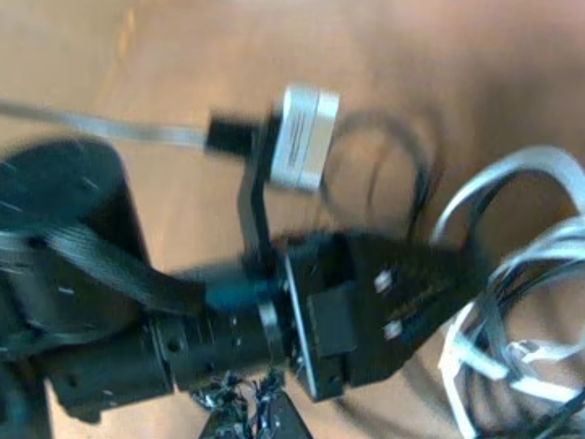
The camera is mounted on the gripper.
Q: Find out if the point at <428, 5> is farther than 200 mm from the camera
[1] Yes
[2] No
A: [1]
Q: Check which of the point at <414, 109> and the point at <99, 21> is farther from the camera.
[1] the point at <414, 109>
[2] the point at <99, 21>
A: [2]
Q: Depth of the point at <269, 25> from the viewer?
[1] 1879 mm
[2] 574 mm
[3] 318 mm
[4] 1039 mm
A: [2]
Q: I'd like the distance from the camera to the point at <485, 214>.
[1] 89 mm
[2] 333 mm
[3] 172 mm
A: [2]
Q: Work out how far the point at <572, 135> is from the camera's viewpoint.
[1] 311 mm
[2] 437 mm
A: [1]
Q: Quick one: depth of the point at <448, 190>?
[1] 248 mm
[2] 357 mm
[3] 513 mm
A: [2]
